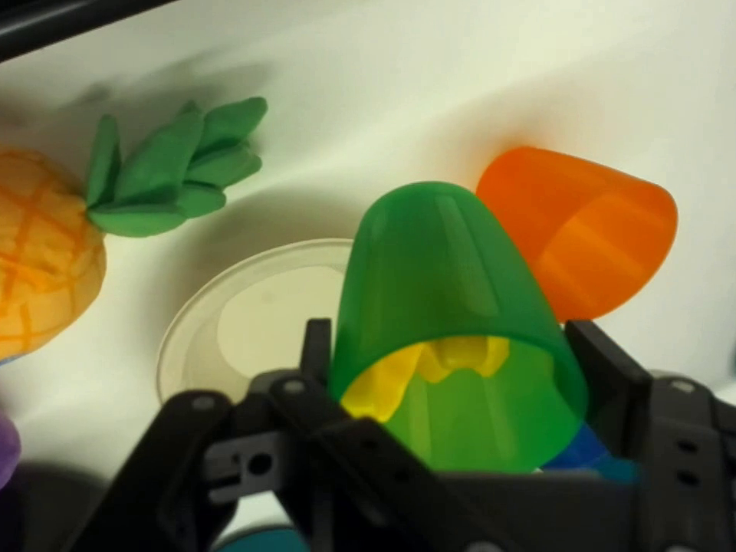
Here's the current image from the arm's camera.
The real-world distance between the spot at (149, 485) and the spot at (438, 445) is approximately 4.0 inches.
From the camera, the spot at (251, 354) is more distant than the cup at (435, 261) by 7.3 inches.
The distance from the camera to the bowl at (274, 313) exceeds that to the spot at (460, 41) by 2.3 inches.
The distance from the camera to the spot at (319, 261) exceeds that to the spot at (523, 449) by 4.3 inches.
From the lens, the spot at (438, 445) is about 6.8 inches away.
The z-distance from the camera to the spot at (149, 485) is 3.5 inches.
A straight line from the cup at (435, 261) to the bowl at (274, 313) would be 7.5 inches long.
